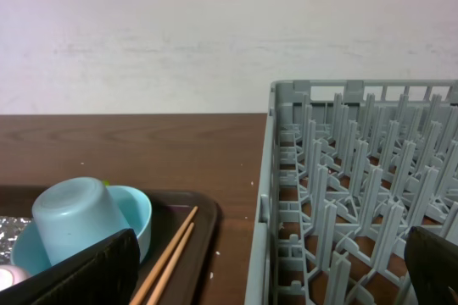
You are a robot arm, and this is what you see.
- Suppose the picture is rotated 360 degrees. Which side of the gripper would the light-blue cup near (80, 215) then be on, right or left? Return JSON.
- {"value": "left"}
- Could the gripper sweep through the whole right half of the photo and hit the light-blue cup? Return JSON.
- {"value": "no"}
